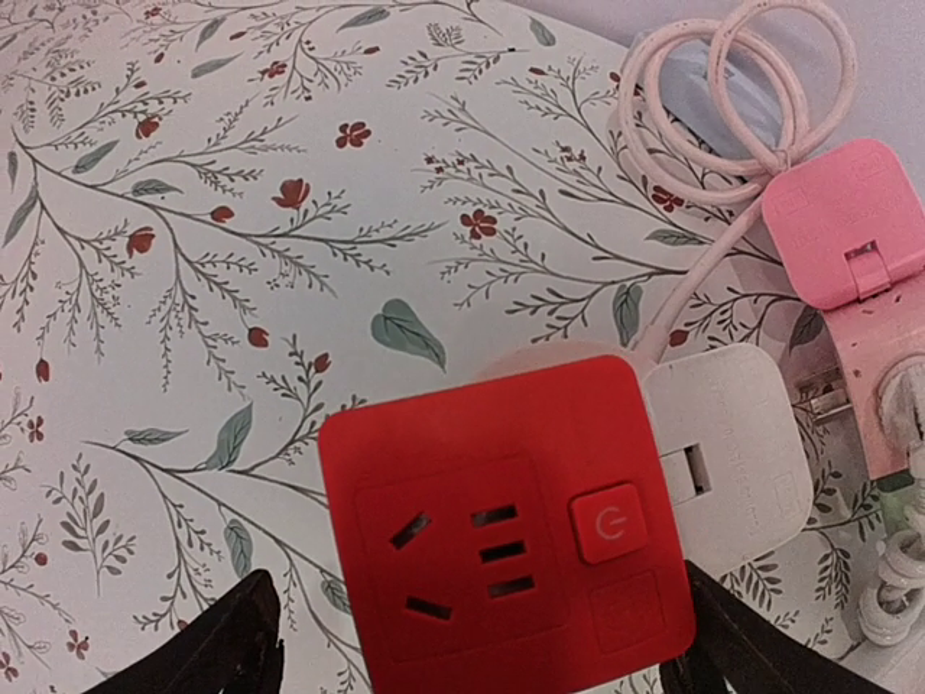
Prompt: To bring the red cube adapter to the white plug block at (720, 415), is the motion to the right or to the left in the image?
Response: Right

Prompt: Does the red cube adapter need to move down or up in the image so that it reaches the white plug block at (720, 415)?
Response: Up

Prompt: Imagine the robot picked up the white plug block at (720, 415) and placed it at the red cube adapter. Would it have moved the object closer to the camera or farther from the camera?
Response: Closer

